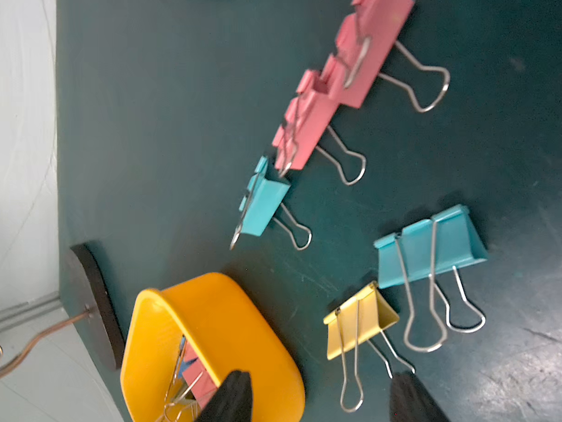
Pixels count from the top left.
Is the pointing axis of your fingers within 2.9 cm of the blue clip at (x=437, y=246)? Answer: No
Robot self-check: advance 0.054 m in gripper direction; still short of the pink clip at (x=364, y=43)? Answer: Yes
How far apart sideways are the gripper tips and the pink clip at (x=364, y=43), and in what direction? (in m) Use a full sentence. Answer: Measured sideways from the fingers, the position of the pink clip at (x=364, y=43) is 0.024 m right.
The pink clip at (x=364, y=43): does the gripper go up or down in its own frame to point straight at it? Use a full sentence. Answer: For pointing at the pink clip at (x=364, y=43), the required vertical shift in the gripper's frame is up.
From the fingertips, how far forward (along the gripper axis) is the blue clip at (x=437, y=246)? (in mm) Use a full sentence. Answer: For the fingertips to be even with the blue clip at (x=437, y=246), the arm must advance 65 mm.
